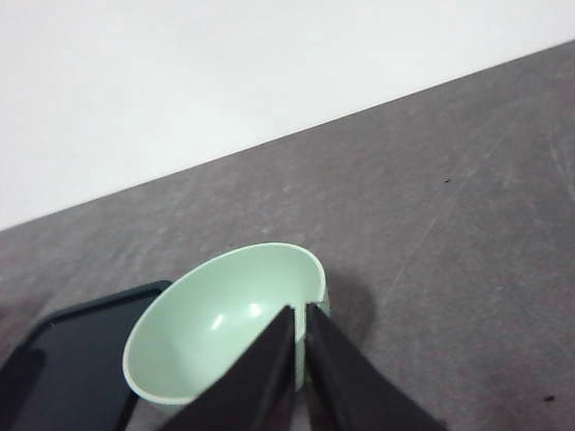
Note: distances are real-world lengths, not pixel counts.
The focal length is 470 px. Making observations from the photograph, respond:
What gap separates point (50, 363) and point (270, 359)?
0.40 metres

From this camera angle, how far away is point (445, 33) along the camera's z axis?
2.119 feet

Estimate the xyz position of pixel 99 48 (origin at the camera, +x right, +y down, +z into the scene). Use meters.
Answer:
(-0.271, -0.241, 0.686)

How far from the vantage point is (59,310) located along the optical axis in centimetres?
48.8

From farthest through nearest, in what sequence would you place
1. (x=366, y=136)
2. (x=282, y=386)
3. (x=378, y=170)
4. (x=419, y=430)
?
(x=366, y=136) → (x=378, y=170) → (x=282, y=386) → (x=419, y=430)

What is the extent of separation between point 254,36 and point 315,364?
0.63m

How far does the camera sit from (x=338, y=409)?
7.7cm

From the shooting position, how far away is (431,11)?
63.3 cm

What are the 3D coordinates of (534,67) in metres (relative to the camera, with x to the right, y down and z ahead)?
(0.320, -0.192, 0.602)

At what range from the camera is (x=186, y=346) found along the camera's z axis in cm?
33.7

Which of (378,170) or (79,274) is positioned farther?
(79,274)

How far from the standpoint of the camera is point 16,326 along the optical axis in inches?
20.13

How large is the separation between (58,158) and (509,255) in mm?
703

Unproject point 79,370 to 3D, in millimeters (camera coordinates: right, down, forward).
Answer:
(-170, 126, 394)

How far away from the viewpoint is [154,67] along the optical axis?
2.276 feet

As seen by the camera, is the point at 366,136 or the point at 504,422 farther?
the point at 366,136

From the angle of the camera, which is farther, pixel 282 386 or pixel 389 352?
pixel 389 352

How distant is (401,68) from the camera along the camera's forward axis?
0.67 meters

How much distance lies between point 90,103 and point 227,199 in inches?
11.79

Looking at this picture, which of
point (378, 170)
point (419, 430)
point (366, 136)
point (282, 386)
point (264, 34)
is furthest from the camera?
point (264, 34)

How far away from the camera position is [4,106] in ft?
2.42

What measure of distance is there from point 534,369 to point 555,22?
56.3 cm

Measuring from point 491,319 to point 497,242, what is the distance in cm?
7.8
